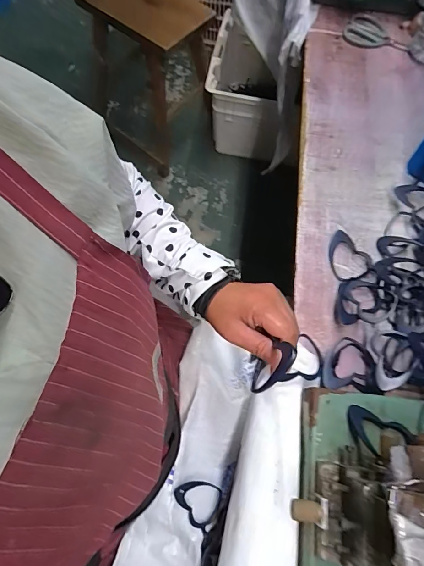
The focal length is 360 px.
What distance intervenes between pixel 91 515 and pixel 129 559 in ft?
0.74

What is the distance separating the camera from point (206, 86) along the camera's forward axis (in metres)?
1.17

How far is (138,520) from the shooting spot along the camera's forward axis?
443mm

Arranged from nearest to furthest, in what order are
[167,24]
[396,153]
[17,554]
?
1. [17,554]
2. [396,153]
3. [167,24]

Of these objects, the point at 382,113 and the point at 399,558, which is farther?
the point at 382,113

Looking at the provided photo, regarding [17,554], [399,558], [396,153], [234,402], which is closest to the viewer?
[17,554]

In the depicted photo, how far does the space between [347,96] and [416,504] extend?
2.043 ft

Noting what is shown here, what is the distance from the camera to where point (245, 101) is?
1189 millimetres

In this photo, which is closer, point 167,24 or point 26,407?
point 26,407

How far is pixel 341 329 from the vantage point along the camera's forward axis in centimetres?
48.0

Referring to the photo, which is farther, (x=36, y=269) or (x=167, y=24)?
(x=167, y=24)

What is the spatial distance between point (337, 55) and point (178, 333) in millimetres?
587

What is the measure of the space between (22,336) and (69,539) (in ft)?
0.46

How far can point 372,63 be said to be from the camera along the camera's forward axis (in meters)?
0.66

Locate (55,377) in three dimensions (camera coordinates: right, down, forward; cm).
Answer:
(-10.0, 6.0, 23.0)

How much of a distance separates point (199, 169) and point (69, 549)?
1387 mm

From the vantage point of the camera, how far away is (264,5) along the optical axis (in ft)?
3.38

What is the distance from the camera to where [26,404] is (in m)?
0.22

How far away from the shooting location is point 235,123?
1.28 meters

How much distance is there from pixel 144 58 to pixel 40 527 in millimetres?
1582

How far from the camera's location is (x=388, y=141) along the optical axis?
0.60 m

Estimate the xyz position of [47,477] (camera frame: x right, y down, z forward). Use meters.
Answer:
(-0.103, 0.121, 0.225)

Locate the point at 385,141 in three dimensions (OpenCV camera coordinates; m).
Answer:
(0.289, -0.235, 0.599)
